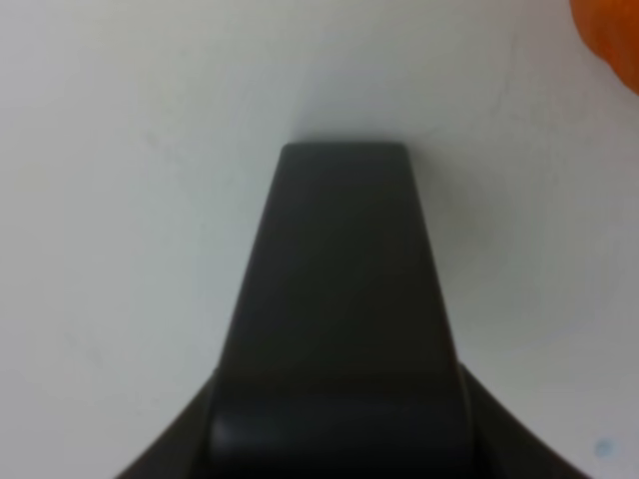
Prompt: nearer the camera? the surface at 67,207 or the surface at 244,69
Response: From the camera's viewpoint, the closer of the surface at 67,207 and the surface at 244,69 is the surface at 244,69.

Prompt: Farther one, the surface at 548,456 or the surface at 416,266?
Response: For the surface at 548,456 versus the surface at 416,266, the deeper object is the surface at 416,266.

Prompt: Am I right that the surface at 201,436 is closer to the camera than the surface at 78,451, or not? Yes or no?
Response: yes

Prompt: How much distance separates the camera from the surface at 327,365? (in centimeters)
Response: The camera is separated from the surface at 327,365 by 8.4 centimetres.

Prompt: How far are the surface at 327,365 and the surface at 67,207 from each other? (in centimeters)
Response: A straight line from the surface at 327,365 to the surface at 67,207 would be 12.3 centimetres long.

